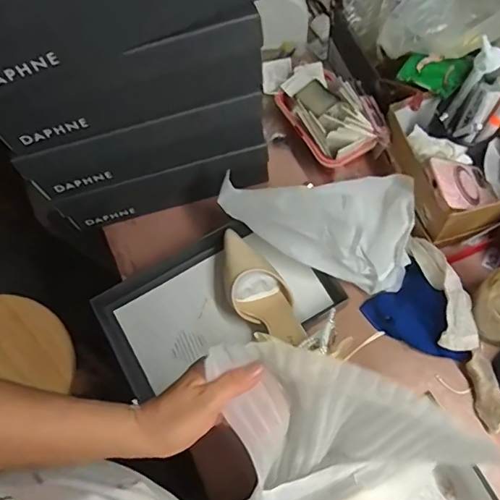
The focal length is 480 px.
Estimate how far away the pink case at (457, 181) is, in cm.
63.0
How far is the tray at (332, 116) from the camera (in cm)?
70.7
